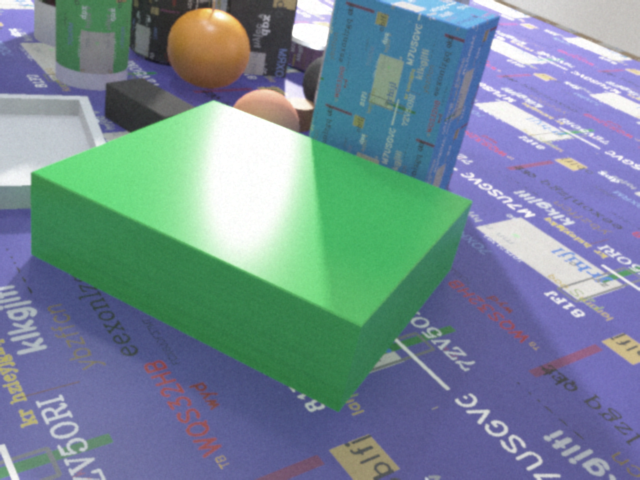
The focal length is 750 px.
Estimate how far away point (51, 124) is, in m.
0.59
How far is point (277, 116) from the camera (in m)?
0.57
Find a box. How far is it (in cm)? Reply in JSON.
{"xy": [252, 242], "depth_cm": 39.2}
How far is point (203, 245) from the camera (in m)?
0.38
